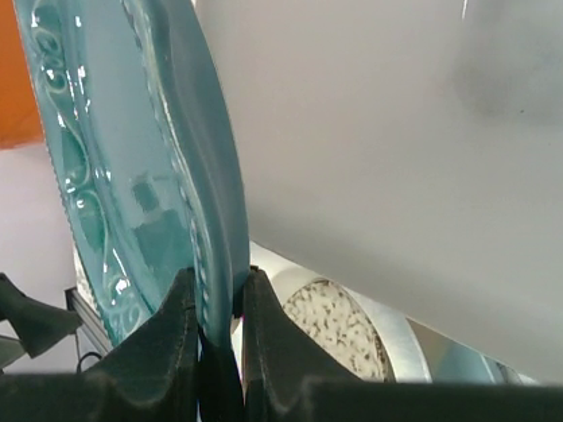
checking depth order, the spot at column 257, row 6 or the spot at column 438, row 42 nearer the camera?

spot at column 438, row 42

Which sits in front relative to the camera, the spot at column 86, row 82 or the spot at column 301, row 317?

spot at column 86, row 82

how far away is the spot at column 185, row 320 from the camera in this shot
Use cm.

10.0

Of the two, the spot at column 72, row 113 and the spot at column 379, row 393, which one is farther back?

spot at column 72, row 113

Give me the direct distance from the spot at column 379, row 393 to the spot at column 185, row 320. Use cm.

7.0

